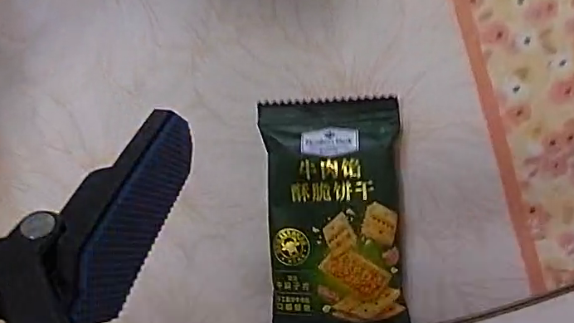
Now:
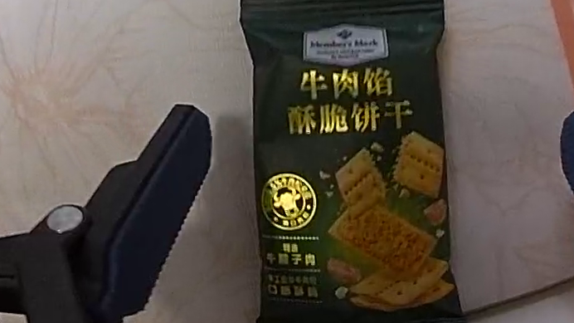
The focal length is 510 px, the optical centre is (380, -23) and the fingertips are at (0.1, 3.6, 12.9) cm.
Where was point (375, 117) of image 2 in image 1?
[349, 192]
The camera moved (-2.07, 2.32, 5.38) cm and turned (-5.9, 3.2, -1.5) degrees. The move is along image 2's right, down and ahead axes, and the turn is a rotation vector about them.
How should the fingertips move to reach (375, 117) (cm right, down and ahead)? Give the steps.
In image 1: (349, 192)
Lens distortion: significant, but it mostly cancels in the depth
Corrected for the turn = (349, 192) rotated by (5.9, -3.2, 1.5) degrees = (317, 132)
Shift in x = 317 - 375 = -58 px
Pixels from centre = 317 - 380 = -63 px
Depth = (focal length * move right - pixels from centre * move ahead) / shift = (510 * (-2.07) - (-63) * 5.38) / (-58) = (-1055.7 - (-338.94)) / (-58) = -716.76 / (-58) = 12.4 cm
Right of the camera = (x - centre x) * depth / focal length = (375 - 380) * 12.4 / 510 = -0.1 cm
Down from the camera = (y - centre y) * depth / focal length = (117 - (-23)) * 12.4 / 510 = 3.4 cm
From the fingertips = (right, down, depth) - fingertips = (-0.1, 3.4, 12.4) - (0.1, 3.6, 12.9) = (-0.2, -0.2, -0.5) cm
Between the fingers? yes
